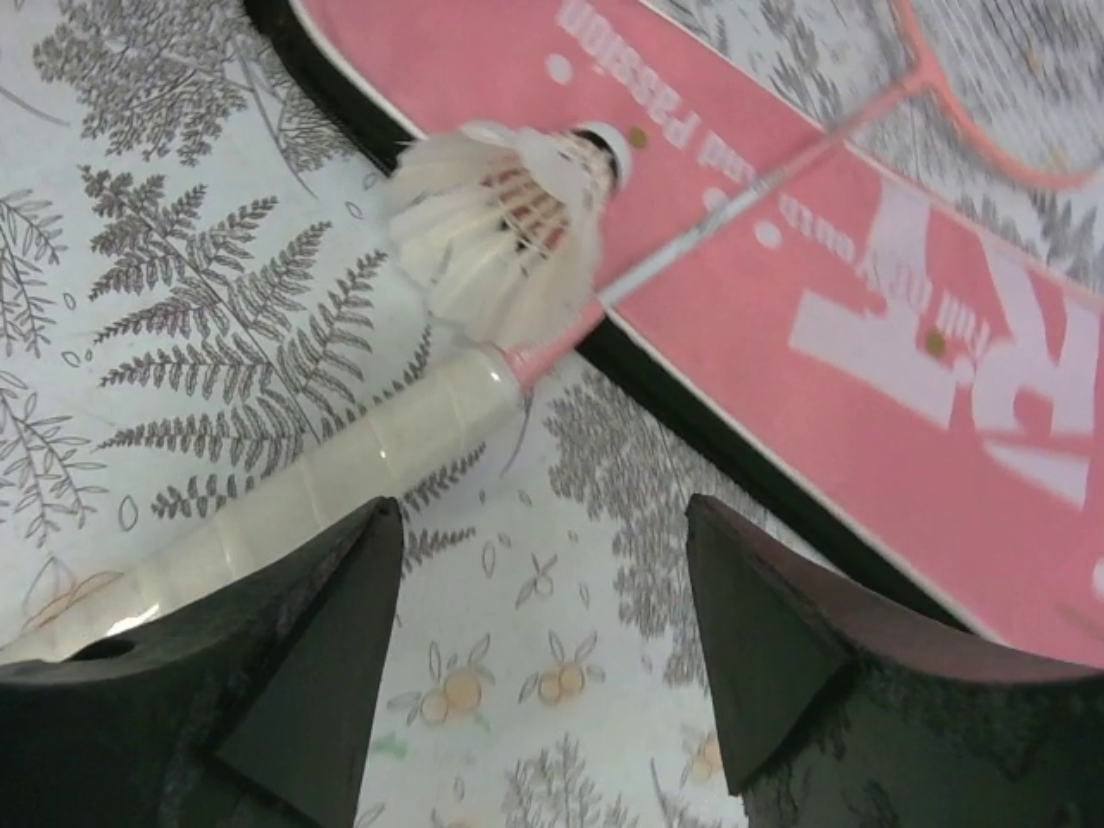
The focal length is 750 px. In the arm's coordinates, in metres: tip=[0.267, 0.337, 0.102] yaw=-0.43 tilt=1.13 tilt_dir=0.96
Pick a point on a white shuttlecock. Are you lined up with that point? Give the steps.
White shuttlecock: at (499, 190)
Where the gripper would land if lowered vertically: (439, 544)
Gap right in the picture ≈ 0.003 m
Gap up in the picture ≈ 0.096 m
Picture right, in the arm's axes = (cos(yaw), sin(yaw)) = (cos(-0.43), sin(-0.43)) = (0.909, -0.417)
Picture up, in the arm's axes = (-sin(yaw), cos(yaw)) = (0.417, 0.909)
Move = gap right · picture right + gap up · picture up = 0.003 · (0.909, -0.417) + 0.096 · (0.417, 0.909) = (0.043, 0.086) m
Target = tip + move = (0.267, 0.337) + (0.043, 0.086) = (0.310, 0.423) m
Length of the move = √(0.043² + 0.086²) = 0.096 m
Lined up (within 0.02 m)? 0.096 ≥ 0.02, so no
